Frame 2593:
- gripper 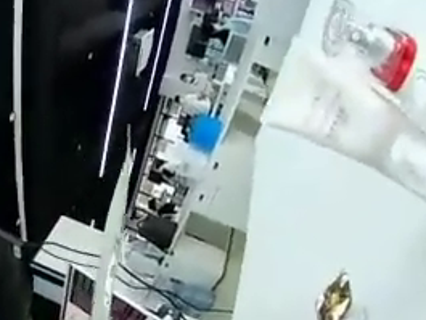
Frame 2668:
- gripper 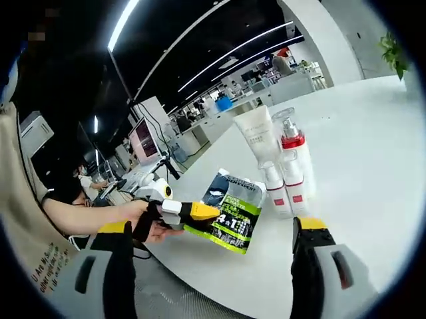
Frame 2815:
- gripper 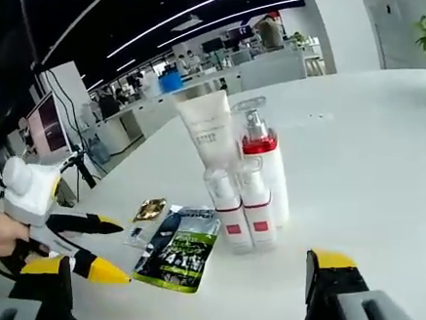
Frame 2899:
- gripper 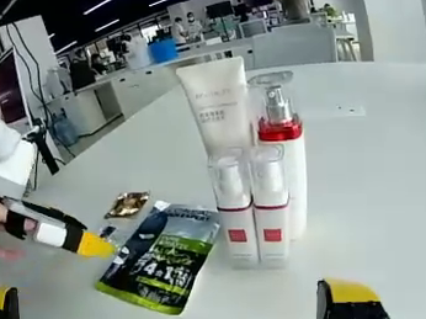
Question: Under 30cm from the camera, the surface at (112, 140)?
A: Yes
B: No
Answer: B: No

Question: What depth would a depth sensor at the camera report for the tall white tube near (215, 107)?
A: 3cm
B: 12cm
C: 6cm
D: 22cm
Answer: D: 22cm

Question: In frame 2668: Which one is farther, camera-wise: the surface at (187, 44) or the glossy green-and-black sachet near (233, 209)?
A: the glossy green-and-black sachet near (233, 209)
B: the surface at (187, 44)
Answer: B: the surface at (187, 44)

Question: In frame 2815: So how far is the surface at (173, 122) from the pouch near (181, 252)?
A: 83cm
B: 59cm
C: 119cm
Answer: A: 83cm

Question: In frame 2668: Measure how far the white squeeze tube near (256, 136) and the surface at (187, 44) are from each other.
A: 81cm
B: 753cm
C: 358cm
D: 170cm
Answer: C: 358cm

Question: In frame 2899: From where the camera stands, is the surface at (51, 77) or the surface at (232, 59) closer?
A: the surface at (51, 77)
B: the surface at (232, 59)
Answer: B: the surface at (232, 59)

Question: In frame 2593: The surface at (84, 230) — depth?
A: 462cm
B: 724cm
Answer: A: 462cm

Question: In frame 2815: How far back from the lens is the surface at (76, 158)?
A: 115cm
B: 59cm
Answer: B: 59cm

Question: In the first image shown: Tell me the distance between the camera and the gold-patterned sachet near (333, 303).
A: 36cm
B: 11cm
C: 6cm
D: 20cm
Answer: A: 36cm

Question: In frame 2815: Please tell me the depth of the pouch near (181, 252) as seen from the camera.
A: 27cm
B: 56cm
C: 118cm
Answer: A: 27cm

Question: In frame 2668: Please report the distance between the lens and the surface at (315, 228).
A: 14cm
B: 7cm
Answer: B: 7cm

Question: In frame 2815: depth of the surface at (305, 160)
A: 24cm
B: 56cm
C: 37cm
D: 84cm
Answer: C: 37cm

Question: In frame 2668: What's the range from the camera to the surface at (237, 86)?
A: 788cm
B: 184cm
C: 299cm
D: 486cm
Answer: D: 486cm

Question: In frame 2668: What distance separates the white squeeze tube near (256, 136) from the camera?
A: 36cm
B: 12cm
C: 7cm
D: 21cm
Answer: D: 21cm

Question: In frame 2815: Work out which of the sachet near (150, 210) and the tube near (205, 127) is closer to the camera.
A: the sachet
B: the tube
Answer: B: the tube

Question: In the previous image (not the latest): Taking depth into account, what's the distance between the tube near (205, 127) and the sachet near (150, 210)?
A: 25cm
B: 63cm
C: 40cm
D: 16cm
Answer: A: 25cm

